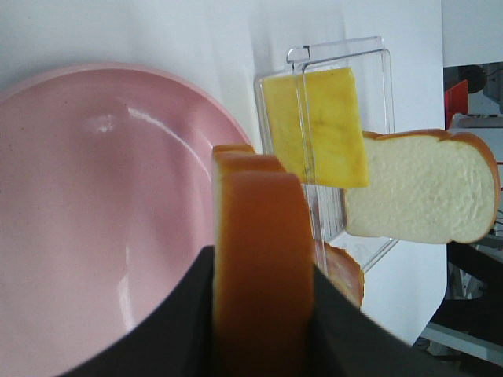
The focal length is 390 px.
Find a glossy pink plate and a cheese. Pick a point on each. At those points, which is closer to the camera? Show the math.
Glossy pink plate: at (105, 144), depth ~ 21.6 cm
Cheese: at (334, 115), depth ~ 25.8 cm
Depths: 21.6 < 25.8
Closer to the camera: glossy pink plate
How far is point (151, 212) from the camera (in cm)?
23.9
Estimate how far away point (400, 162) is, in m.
0.35
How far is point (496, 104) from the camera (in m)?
2.49
